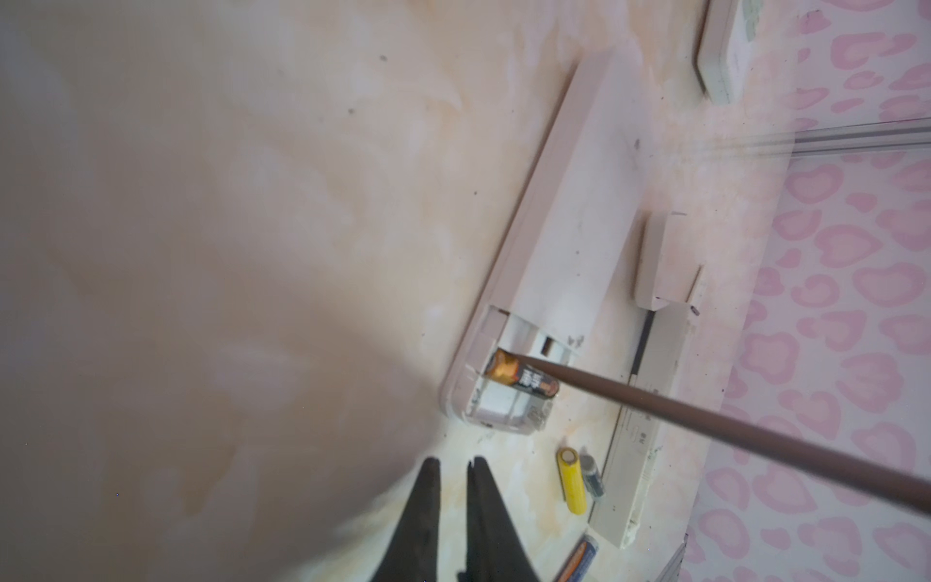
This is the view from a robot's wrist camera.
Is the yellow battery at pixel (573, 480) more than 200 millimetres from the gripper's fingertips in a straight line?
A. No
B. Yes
A

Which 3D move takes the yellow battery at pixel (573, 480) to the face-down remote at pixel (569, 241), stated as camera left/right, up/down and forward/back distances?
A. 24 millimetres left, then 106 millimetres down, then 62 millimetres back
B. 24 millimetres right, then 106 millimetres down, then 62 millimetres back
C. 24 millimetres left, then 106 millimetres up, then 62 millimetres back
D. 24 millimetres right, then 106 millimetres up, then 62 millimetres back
C

